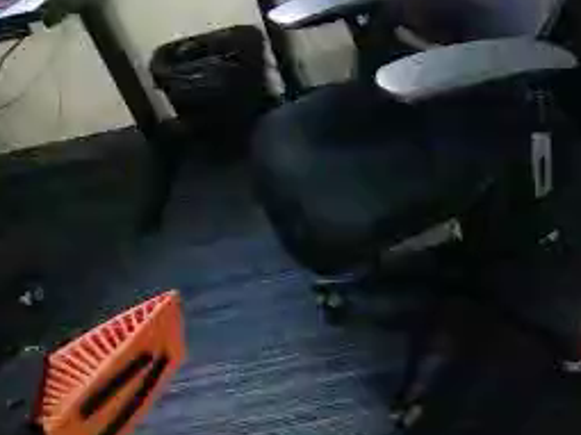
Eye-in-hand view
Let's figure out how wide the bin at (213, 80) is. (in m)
0.326m.
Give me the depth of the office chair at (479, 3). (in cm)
87.0cm.
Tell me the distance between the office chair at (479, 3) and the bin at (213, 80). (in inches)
47.5in.
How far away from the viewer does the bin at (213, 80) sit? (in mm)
1838mm.
